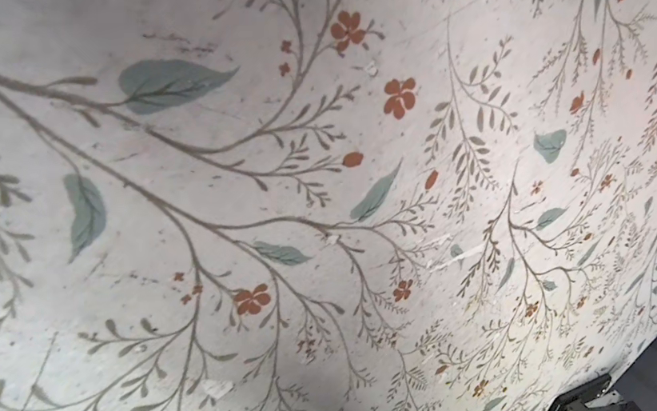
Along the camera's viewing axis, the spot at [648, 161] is 38 cm out.
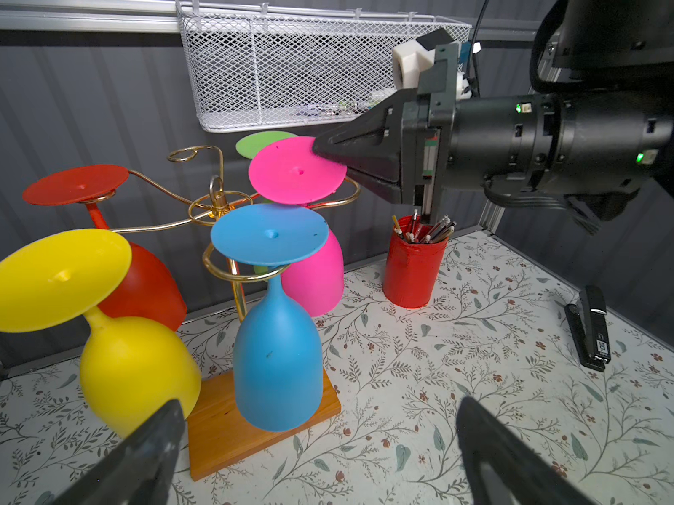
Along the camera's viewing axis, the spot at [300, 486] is 36 cm out.
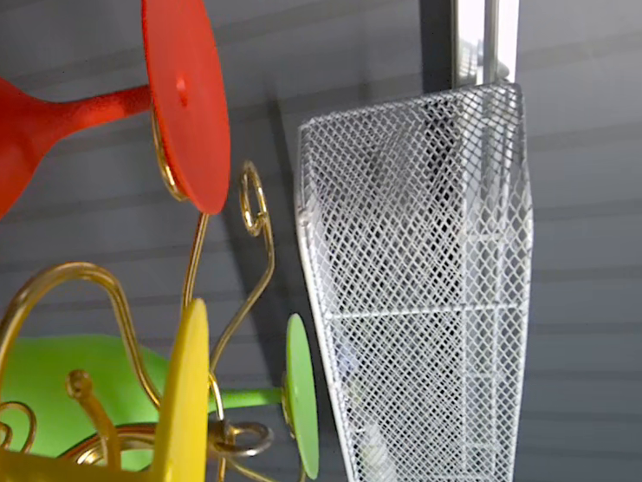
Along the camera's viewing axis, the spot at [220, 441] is 21 cm out.
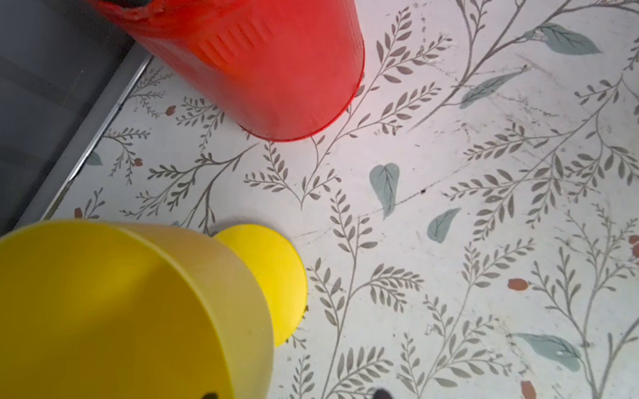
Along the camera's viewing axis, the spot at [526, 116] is 24 cm out.
